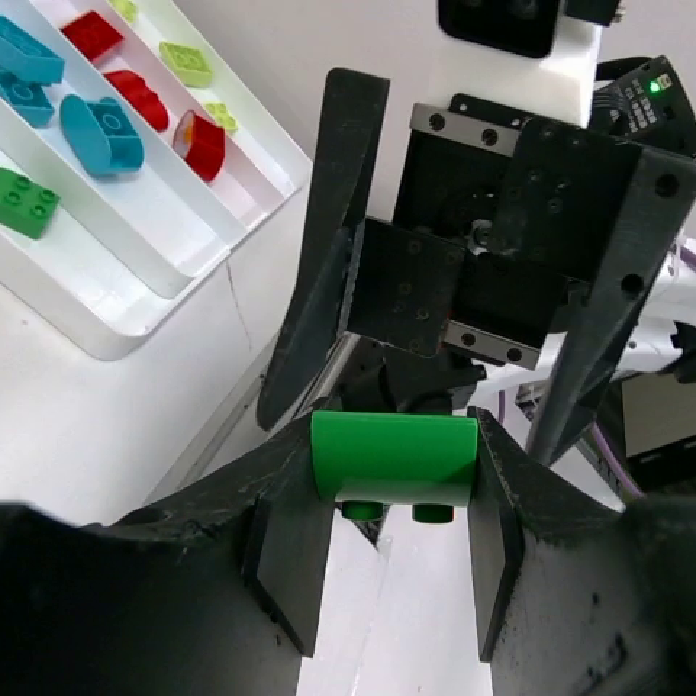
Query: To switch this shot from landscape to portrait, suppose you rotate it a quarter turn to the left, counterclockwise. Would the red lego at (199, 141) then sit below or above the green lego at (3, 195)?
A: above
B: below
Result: A
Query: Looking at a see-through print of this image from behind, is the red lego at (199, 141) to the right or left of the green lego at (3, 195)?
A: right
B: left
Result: B
